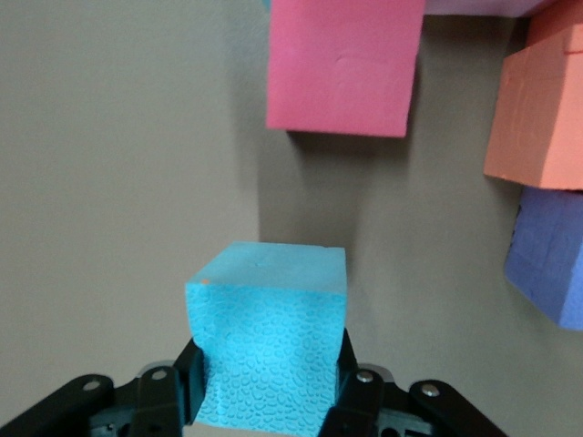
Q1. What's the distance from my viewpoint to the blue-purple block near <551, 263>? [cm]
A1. Around 16.5cm.

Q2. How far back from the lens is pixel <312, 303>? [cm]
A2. Roughly 12.4cm.

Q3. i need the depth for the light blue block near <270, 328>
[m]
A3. Depth: 0.127m.

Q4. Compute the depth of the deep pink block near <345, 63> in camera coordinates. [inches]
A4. The deep pink block near <345, 63> sits about 5.6in away.

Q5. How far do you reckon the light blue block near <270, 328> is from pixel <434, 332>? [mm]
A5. approx 147mm

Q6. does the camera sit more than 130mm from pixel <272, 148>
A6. yep

